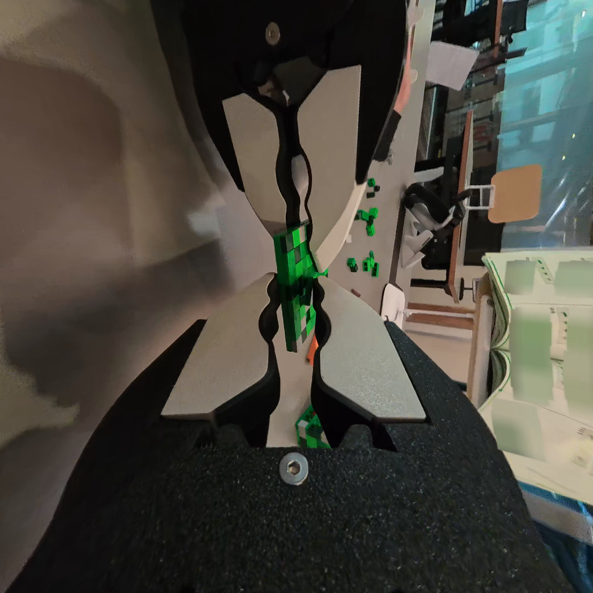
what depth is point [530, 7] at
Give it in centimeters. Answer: 357.0 centimeters.
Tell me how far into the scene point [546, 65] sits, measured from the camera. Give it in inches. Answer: 132.9 inches.
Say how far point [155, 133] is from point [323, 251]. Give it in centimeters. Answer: 11.2 centimeters.
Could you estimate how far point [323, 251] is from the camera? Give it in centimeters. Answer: 13.5 centimeters.
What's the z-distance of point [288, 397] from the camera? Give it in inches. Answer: 10.0 inches.
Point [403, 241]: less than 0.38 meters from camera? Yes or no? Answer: No.
